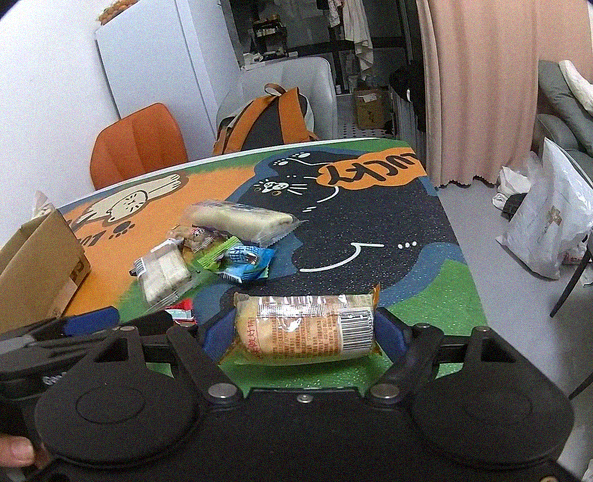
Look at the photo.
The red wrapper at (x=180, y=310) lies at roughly 0.21m from the camera.
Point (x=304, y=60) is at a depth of 0.77m.
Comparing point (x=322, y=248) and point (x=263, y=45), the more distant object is point (x=263, y=45).
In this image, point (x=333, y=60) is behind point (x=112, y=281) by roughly 2.34m.
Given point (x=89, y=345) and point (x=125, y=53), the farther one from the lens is point (x=125, y=53).
